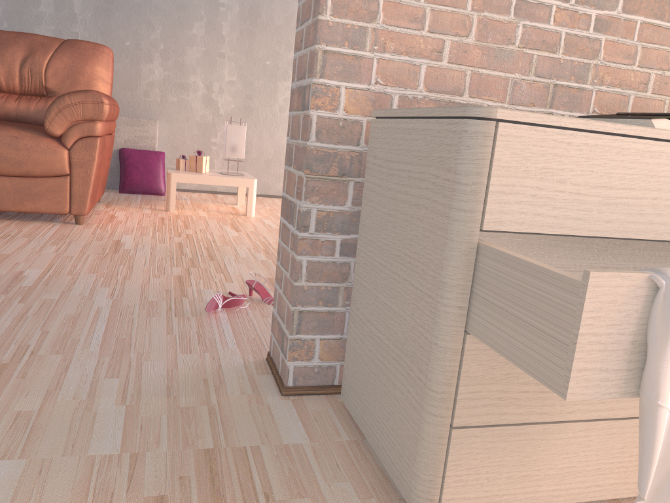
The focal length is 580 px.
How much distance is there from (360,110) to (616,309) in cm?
70

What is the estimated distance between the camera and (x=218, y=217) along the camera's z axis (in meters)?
3.53

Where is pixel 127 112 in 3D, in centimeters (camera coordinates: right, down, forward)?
(-157, -105, 441)

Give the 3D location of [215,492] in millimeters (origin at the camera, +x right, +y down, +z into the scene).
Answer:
(-185, 372, 898)

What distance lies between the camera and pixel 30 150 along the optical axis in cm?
270

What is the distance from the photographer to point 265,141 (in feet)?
15.6

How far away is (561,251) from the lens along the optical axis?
0.99 meters

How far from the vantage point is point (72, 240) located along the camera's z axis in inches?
99.4

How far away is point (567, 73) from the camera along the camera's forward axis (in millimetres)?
1275

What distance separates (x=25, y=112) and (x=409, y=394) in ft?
10.1

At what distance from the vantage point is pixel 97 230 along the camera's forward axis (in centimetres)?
279

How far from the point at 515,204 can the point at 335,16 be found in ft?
1.84

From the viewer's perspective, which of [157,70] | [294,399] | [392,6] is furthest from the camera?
[157,70]

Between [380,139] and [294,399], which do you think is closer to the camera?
[380,139]

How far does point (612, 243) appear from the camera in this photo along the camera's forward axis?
1016mm

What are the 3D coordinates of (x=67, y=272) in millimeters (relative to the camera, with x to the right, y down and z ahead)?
(-933, 72, 2021)

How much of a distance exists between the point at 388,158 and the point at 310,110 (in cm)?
22

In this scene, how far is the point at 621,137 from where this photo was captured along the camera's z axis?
2.65ft

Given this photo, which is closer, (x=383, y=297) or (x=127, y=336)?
(x=383, y=297)

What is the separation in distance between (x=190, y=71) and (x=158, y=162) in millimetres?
776

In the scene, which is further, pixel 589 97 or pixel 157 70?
pixel 157 70

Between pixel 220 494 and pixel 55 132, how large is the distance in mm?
2351

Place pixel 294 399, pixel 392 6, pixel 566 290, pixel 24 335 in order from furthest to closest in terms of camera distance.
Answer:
pixel 24 335 → pixel 294 399 → pixel 392 6 → pixel 566 290
